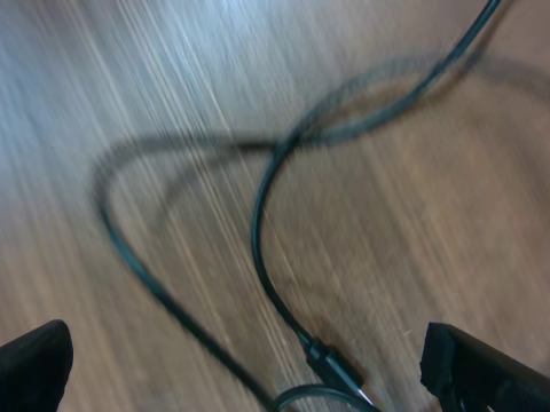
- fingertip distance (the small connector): 0.067 m.
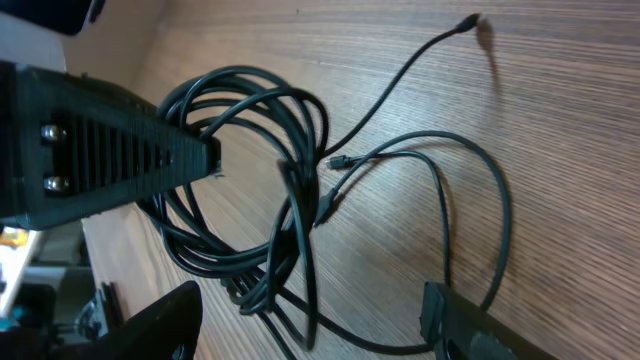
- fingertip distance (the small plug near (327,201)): 0.185 m.
